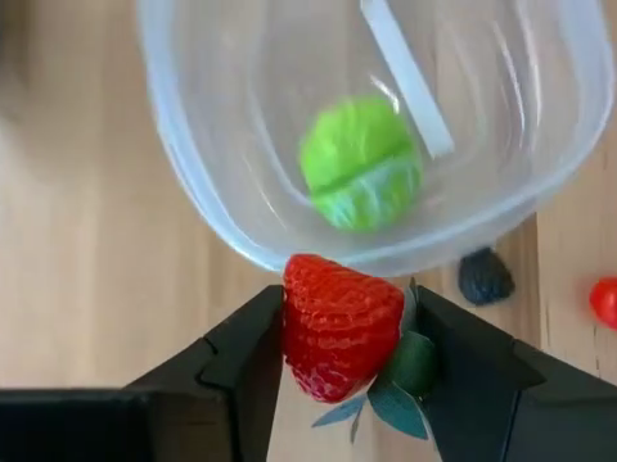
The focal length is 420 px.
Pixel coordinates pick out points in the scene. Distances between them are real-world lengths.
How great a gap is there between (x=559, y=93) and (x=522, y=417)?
18.7cm

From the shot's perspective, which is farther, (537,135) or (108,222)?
(108,222)

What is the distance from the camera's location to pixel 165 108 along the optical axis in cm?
22.3

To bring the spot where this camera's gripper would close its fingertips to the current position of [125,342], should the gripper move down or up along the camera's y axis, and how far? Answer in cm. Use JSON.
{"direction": "down", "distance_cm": 3.9}

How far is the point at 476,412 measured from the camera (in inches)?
2.74

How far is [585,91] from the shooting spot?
192 mm

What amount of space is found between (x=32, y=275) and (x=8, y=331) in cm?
3.4

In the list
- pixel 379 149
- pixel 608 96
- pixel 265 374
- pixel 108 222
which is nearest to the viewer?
pixel 265 374

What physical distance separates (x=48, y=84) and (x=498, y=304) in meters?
0.262

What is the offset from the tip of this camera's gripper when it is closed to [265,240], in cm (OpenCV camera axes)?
(-3.3, -1.5, 9.6)

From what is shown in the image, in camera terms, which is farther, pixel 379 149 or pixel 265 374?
pixel 379 149

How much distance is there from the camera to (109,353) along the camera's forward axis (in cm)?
22.1

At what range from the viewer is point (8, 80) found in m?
0.234

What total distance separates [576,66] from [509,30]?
0.035m

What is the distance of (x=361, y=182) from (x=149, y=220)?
4.78 inches

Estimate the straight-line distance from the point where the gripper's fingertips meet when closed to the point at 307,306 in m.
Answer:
0.021

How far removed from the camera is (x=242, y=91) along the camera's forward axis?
21.7 centimetres

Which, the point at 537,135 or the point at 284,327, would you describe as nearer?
the point at 284,327

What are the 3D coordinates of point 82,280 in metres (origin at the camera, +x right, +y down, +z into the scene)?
(-0.122, 0.027, 0.225)

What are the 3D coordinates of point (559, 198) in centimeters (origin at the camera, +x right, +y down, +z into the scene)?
(11.7, -1.5, 19.0)

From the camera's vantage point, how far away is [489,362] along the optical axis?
66mm

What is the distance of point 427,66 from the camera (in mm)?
203

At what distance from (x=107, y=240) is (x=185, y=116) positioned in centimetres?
7.9

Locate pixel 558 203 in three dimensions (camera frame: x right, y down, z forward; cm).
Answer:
(11.6, -1.3, 19.0)

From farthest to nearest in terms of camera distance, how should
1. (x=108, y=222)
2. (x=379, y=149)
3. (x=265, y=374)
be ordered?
1. (x=108, y=222)
2. (x=379, y=149)
3. (x=265, y=374)

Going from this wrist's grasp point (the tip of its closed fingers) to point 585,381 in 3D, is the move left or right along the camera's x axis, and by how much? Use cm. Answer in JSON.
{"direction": "right", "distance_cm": 2.9}

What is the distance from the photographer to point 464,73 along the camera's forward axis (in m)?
0.200
